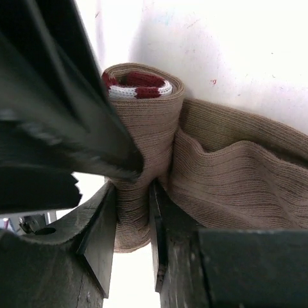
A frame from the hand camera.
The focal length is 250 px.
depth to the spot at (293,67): 95 millimeters
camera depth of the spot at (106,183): 135 millimeters
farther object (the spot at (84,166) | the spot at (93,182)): the spot at (93,182)
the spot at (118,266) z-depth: 246 millimeters
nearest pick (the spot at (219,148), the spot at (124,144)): the spot at (124,144)
